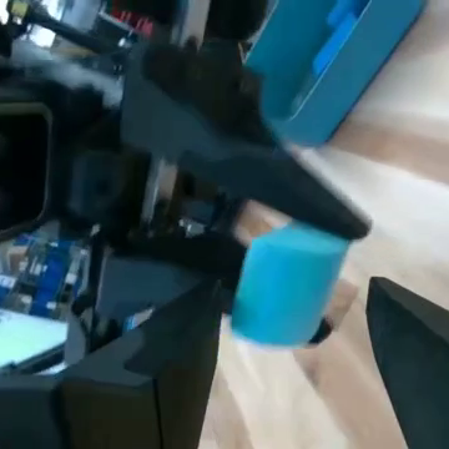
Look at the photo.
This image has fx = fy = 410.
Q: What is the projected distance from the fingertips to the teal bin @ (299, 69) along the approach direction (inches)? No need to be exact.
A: approximately 16 inches
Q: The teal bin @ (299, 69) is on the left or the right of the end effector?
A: right
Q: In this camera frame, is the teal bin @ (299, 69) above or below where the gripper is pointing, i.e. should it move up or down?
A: up
